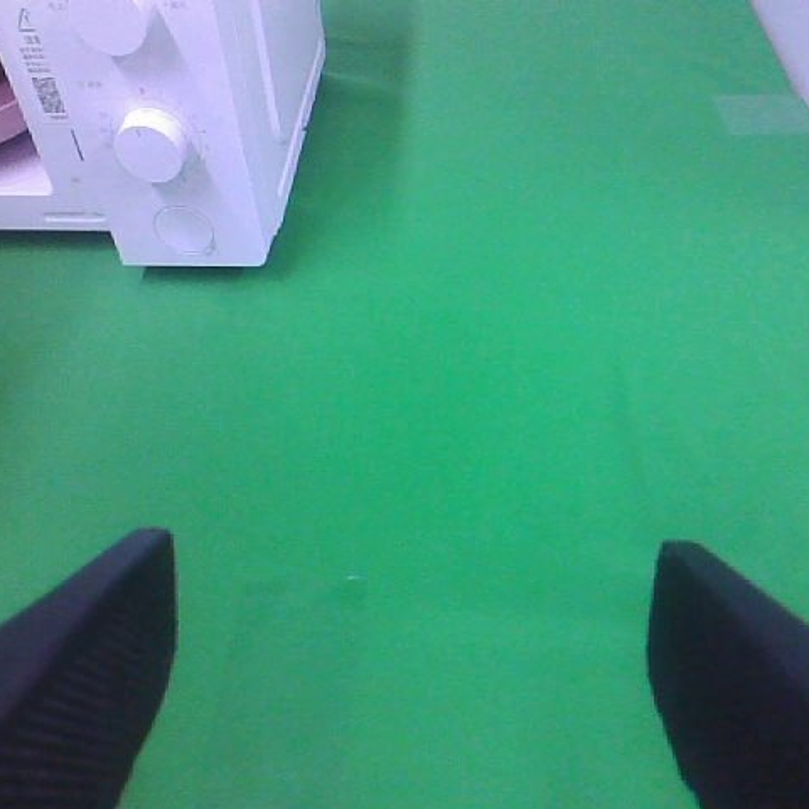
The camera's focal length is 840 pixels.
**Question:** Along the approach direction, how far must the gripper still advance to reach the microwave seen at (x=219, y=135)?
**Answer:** Roughly 36.9 cm

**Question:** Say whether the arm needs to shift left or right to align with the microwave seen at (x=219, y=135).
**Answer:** Left

